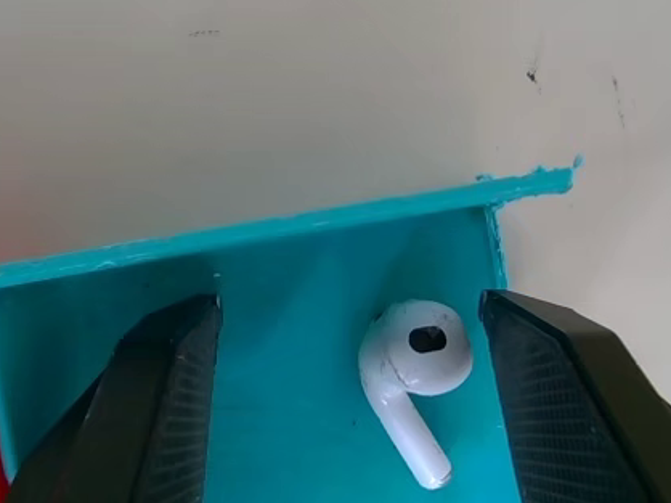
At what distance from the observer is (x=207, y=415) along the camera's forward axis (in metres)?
0.090

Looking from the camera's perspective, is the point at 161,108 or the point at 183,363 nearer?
the point at 183,363

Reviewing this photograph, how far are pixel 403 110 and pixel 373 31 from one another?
0.015 metres

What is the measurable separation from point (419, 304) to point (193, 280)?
3.7cm

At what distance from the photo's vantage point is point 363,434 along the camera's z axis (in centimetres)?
10.8

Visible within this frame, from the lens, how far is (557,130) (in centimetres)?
12.0

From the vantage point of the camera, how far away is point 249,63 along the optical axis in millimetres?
110

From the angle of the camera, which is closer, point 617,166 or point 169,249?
point 169,249

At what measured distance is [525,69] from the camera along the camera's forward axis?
119 millimetres

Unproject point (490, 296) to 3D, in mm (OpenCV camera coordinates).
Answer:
(25, 7, 104)

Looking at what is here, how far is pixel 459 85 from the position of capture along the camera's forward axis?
0.382 feet

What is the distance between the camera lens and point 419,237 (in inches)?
4.40

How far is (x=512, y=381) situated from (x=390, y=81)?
56mm

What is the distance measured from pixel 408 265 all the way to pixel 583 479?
5.0cm

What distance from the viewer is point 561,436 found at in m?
0.074

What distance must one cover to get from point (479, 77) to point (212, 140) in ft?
0.163

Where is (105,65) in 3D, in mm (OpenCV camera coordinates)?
(-39, -31, 106)

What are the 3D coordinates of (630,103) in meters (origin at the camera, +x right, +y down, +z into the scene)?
(0.057, -0.028, 0.123)

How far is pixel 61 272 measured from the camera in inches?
3.01

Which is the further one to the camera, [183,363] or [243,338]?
[243,338]
